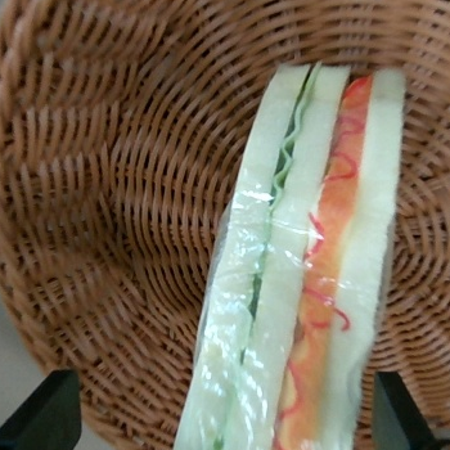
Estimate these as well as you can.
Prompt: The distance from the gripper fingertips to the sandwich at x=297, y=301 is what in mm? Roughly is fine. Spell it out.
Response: forty-one millimetres

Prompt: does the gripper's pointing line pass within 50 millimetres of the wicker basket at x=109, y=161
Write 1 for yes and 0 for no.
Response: 0

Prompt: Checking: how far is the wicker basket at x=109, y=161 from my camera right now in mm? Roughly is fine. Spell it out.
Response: two hundred twenty-four millimetres

